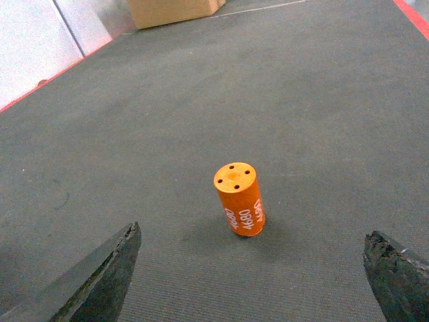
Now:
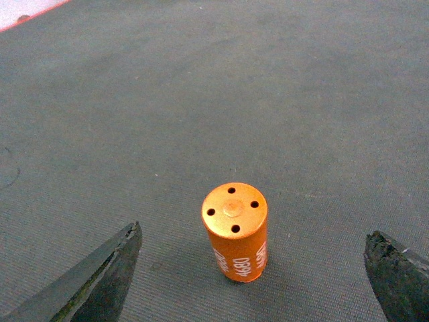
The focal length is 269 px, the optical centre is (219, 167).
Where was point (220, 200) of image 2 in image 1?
[225, 174]
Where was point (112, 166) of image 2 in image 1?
[140, 179]
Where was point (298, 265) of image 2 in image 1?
[288, 220]
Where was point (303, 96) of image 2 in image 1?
[281, 108]
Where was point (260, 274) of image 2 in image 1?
[261, 229]
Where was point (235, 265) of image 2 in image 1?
[241, 218]
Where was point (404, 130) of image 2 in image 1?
[359, 120]
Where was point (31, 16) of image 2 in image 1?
[48, 79]
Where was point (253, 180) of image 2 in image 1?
hidden
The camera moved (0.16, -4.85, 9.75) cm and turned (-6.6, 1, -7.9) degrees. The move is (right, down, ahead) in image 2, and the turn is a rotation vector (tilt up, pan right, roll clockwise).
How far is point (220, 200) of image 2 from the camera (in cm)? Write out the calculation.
Match in image 1: (225, 174)
Lens distortion: small
Without the rotation = (225, 174) rotated by (6.6, -1, 7.9) degrees = (221, 143)
Disparity in y = 143 - 200 = -57 px
Pixels from centre = 143 - 167 = -24 px
Depth = (focal length * move down - pixels from centre * move ahead) / disparity = (269 * (-4.85) - (-24) * 9.75) / (-57) = (-1304.65 - (-234)) / (-57) = -1070.65 / (-57) = 18.8 cm
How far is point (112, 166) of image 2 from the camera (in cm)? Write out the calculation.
Match in image 1: (140, 179)
Lens distortion: small
Without the rotation = (140, 179) rotated by (6.6, -1, 7.9) degrees = (136, 137)
Disparity in y = 137 - 166 = -29 px
Pixels from centre = 137 - 167 = -30 px
Depth = (focal length * move down - pixels from centre * move ahead) / disparity = (269 * (-4.85) - (-30) * 9.75) / (-29) = (-1304.65 - (-292.5)) / (-29) = -1012.15 / (-29) = 34.9 cm
